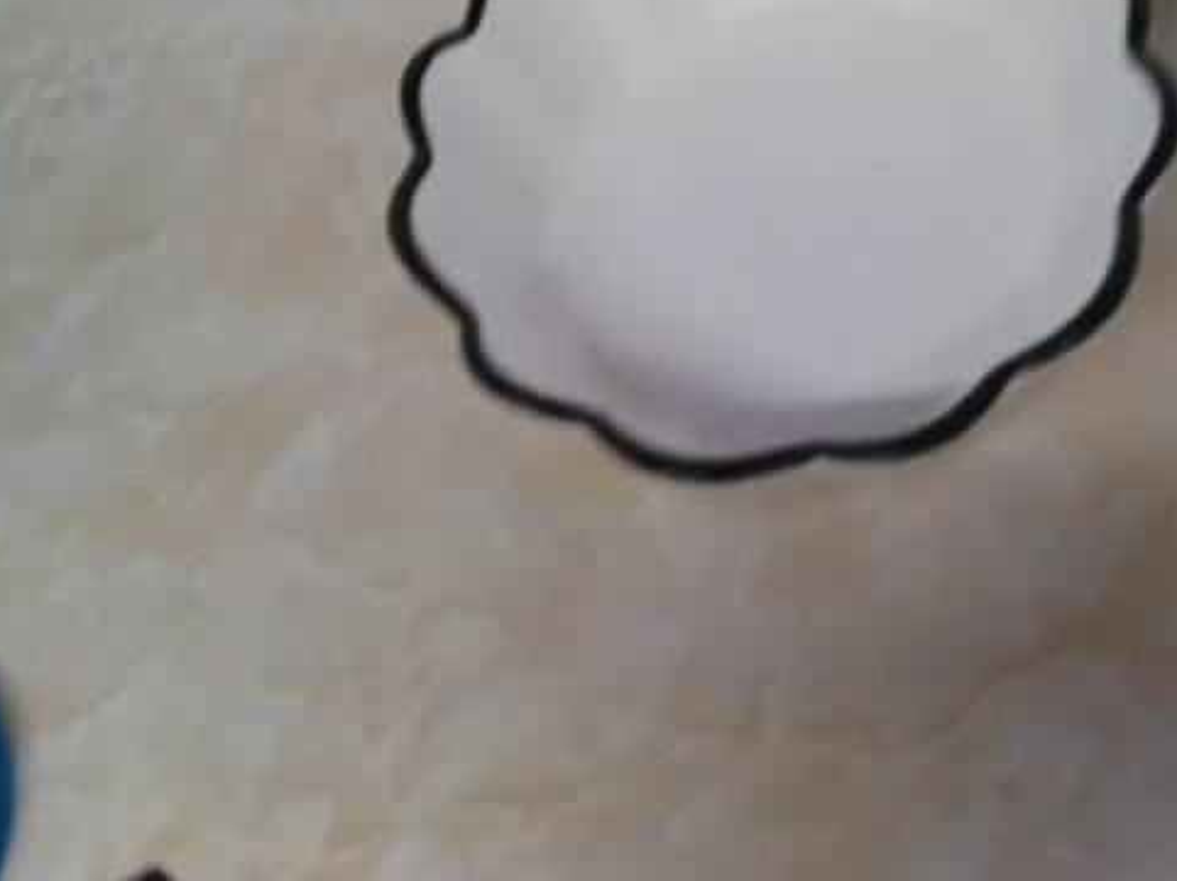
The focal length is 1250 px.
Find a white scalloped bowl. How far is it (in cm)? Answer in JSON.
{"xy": [794, 135], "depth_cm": 25.9}
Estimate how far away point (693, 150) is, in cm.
26.1
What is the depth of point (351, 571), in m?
0.237
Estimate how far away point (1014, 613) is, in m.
0.213
